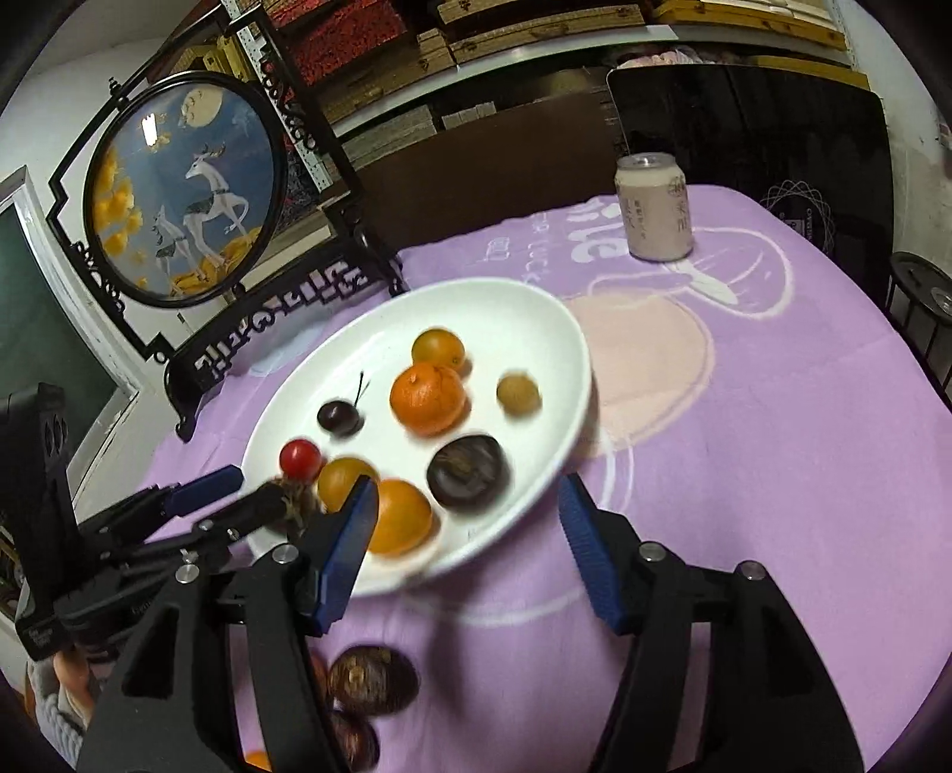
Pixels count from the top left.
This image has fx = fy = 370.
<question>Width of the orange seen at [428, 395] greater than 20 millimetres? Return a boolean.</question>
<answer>true</answer>
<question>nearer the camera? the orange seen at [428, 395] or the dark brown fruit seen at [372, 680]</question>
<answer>dark brown fruit</answer>
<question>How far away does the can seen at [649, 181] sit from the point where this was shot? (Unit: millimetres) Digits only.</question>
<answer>234</answer>
